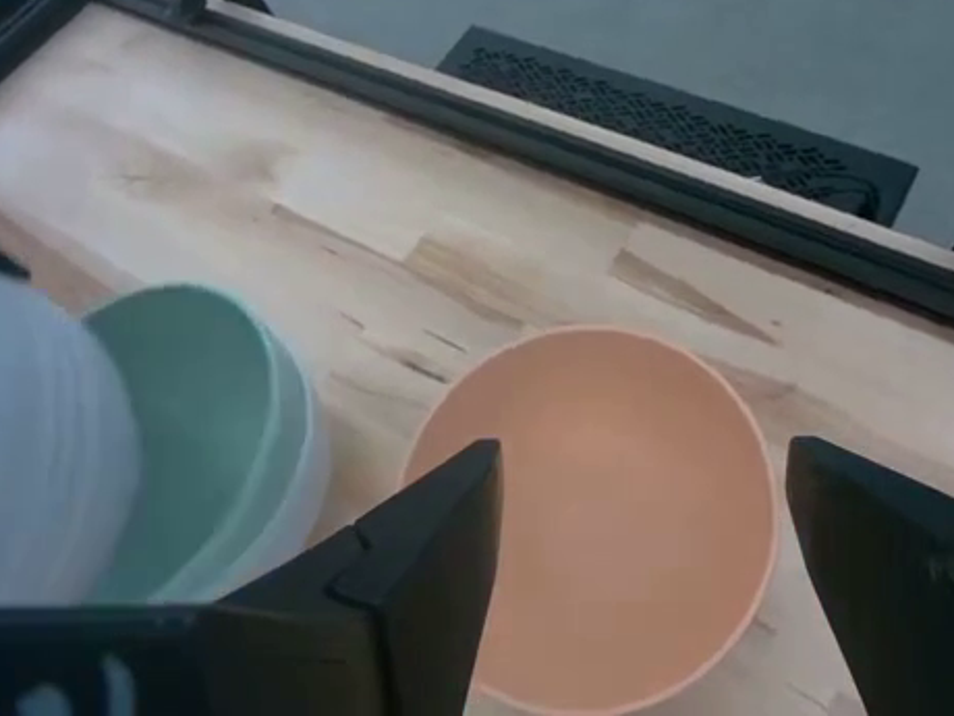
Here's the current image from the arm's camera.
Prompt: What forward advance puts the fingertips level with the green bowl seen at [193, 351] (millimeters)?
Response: 177

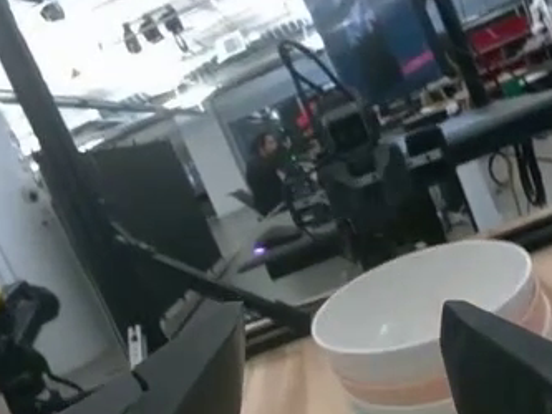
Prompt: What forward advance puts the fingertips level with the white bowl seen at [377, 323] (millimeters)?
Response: 260

